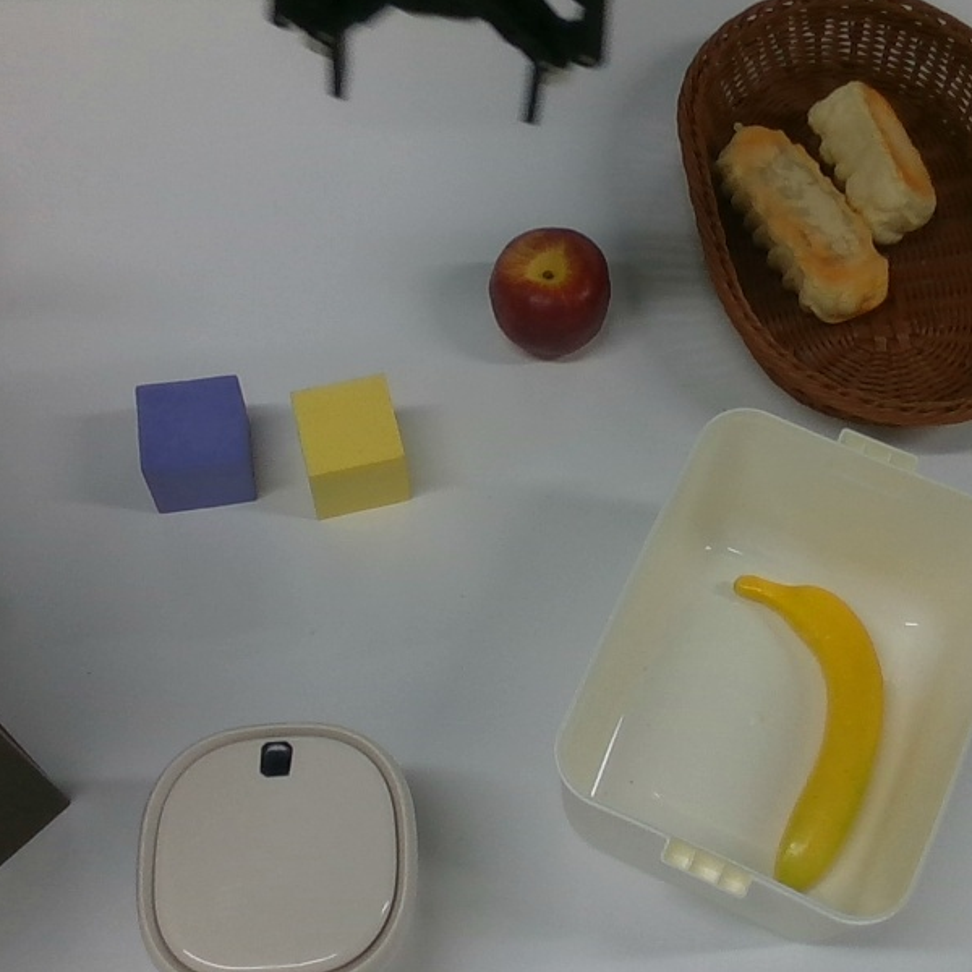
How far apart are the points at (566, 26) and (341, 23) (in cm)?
10.1
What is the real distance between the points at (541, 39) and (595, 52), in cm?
2.4
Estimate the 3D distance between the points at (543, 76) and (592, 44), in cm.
3.7
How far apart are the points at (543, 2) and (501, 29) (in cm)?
3.2
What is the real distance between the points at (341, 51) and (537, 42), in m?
0.092
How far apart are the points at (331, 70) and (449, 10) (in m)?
0.071
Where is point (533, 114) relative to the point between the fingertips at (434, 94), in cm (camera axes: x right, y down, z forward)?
4.7, 1.2, -0.9
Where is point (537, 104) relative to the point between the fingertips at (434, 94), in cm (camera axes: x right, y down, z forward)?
4.9, 0.7, -1.0
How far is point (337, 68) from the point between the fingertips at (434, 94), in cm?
5.1
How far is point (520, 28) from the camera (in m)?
0.625
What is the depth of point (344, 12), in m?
0.626
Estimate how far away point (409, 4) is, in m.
0.626
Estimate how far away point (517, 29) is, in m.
0.626
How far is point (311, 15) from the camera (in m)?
0.642
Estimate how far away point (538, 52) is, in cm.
64.4
